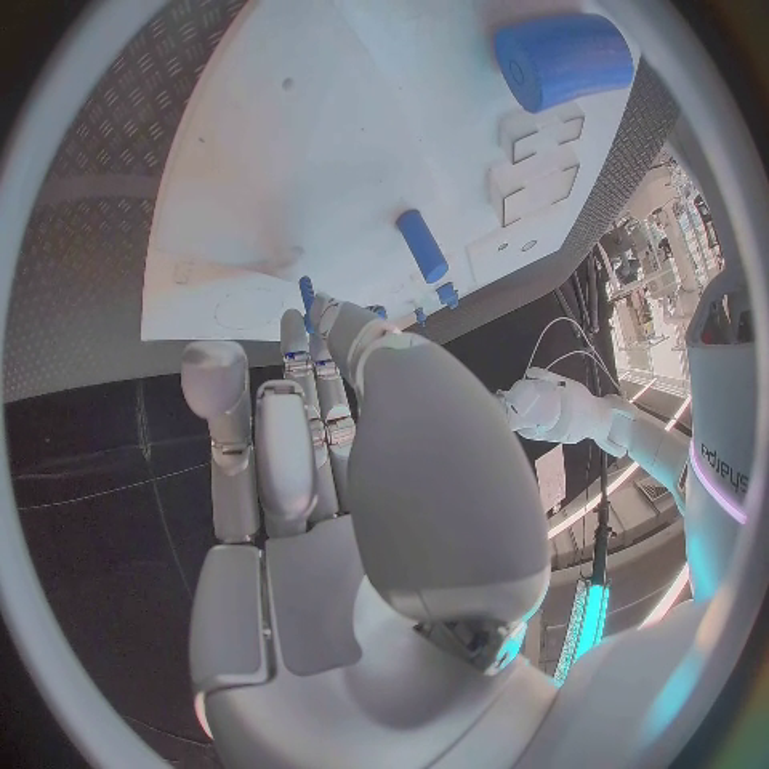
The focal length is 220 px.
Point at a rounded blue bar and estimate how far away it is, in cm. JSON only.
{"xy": [420, 241], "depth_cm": 11.8}
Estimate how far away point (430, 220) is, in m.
0.143
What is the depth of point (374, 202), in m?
0.114
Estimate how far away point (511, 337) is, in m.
0.698
